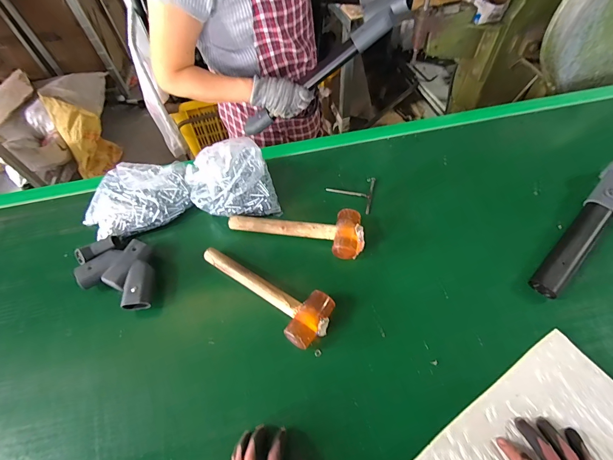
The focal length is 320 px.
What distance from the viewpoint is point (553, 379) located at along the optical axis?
0.510 meters

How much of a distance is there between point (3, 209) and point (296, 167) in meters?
0.724

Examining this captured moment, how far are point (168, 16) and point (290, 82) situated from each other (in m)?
0.268

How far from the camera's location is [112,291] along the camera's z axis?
0.655 meters

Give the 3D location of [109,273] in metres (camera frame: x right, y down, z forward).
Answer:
(-0.372, 0.081, 0.612)

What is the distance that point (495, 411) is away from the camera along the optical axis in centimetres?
49.2

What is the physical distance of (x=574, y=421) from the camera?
0.480 meters

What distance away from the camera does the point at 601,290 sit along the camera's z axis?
1.949 feet

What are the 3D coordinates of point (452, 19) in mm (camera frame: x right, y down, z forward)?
(437, -630, 972)

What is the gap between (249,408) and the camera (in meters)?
0.527

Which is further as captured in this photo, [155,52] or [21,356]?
[155,52]

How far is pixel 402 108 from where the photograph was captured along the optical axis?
6.895ft

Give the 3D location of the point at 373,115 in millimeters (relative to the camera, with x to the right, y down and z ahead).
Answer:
(416, -717, 2028)

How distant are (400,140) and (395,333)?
19.45 inches

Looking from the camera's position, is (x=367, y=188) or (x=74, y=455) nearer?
(x=74, y=455)

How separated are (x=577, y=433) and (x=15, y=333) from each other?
96.3cm

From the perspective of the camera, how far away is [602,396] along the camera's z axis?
0.494 metres

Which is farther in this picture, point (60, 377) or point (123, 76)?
point (123, 76)

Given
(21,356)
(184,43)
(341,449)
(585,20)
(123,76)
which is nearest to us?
(341,449)

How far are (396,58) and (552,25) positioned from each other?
151.1cm

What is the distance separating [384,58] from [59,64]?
208.4 cm

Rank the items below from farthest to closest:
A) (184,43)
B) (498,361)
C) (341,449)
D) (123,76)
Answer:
(123,76), (184,43), (498,361), (341,449)

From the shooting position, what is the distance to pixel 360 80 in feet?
6.509
